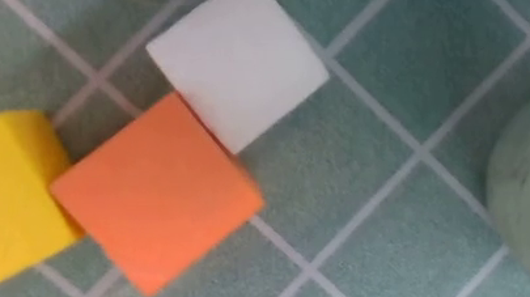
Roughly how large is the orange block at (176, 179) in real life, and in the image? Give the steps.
Actual span ≈ 3.6 cm
Opposite edges: (100, 241), (218, 146)
Span in the image = √((218 − 100)² + (241 − 146)²) = 151 px
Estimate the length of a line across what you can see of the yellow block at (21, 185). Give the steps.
Actual span ≈ 3.9 cm
Opposite edges: (21, 111), (21, 270)
Span in the image = 270 − 111 = 159 px
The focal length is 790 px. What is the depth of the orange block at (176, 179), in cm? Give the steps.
Distance from the camera = focal length × actual span ÷ span in the image = 790 × 3.6 ÷ 151 = 18.8 cm
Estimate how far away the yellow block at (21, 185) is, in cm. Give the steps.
Distance from the camera = focal length × actual span ÷ span in the image = 790 × 3.9 ÷ 159 = 19.4 cm
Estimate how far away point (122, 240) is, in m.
0.196
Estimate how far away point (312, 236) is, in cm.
24.4
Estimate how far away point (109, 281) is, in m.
0.234
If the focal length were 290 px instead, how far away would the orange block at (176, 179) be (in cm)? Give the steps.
Distance from the camera = focal length × actual span ÷ span in the image = 290 × 3.6 ÷ 151 = 6.9 cm
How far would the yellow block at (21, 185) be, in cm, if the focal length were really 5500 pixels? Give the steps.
Distance from the camera = focal length × actual span ÷ span in the image = 5500 × 3.9 ÷ 159 = 134.9 cm
